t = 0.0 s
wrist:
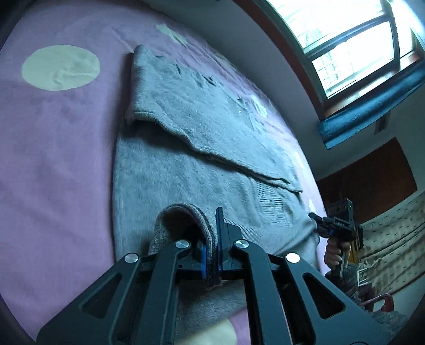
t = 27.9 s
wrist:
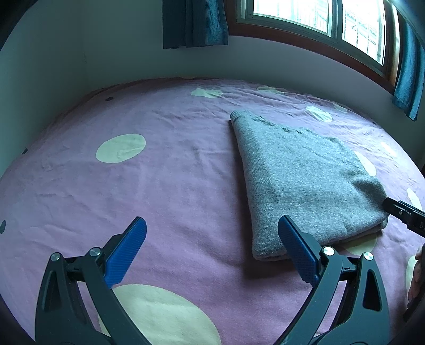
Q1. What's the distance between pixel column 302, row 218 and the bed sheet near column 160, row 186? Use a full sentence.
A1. The estimated distance from the bed sheet near column 160, row 186 to pixel column 302, row 218 is 17.3 centimeters.

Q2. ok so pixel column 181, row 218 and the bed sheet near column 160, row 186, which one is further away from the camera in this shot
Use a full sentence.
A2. In terms of distance to the camera, between pixel column 181, row 218 and the bed sheet near column 160, row 186 the larger belongs to the bed sheet near column 160, row 186.

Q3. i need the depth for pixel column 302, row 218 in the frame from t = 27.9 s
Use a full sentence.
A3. By my estimate, pixel column 302, row 218 in the frame from t = 27.9 s is 13.4 centimeters from the camera.

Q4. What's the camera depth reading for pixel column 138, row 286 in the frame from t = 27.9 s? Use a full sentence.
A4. Pixel column 138, row 286 in the frame from t = 27.9 s is at a depth of 11.0 centimeters.

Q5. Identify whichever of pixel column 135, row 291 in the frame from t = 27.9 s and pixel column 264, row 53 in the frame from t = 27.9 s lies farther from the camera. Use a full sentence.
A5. Of the two, pixel column 135, row 291 in the frame from t = 27.9 s and pixel column 264, row 53 in the frame from t = 27.9 s, the farther is pixel column 264, row 53 in the frame from t = 27.9 s.

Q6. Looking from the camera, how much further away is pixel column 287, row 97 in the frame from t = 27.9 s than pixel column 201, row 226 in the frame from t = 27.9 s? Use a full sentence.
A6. The distance from the camera to pixel column 287, row 97 in the frame from t = 27.9 s minus the distance to pixel column 201, row 226 in the frame from t = 27.9 s comes out to 33.4 centimeters.

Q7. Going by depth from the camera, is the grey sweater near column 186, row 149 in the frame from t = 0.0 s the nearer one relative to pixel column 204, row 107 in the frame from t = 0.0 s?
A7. yes

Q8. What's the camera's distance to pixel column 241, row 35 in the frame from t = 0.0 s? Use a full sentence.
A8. Looking through the camera, pixel column 241, row 35 in the frame from t = 0.0 s is about 50.4 centimeters away.

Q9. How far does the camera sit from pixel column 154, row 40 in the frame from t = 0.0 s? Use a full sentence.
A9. The estimated depth of pixel column 154, row 40 in the frame from t = 0.0 s from the camera is 23.2 centimeters.

